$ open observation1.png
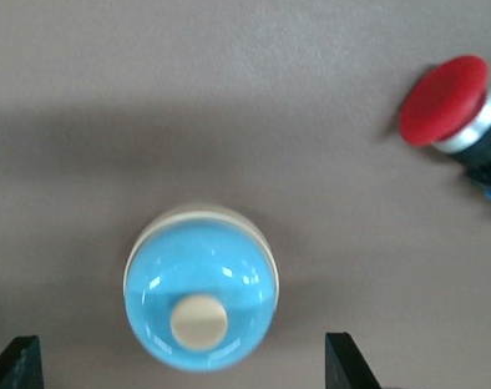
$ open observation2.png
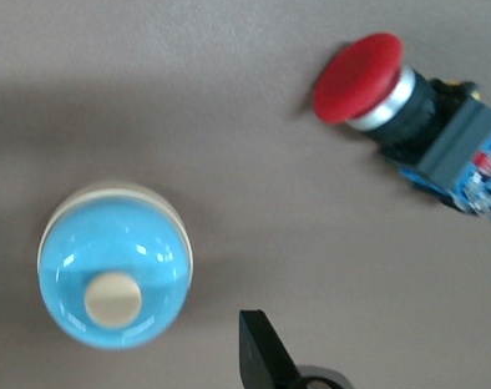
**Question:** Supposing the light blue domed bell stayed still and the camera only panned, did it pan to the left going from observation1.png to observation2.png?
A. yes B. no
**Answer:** B

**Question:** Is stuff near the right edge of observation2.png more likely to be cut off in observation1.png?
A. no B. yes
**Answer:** B

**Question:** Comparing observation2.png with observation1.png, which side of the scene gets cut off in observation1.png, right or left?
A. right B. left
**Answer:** A

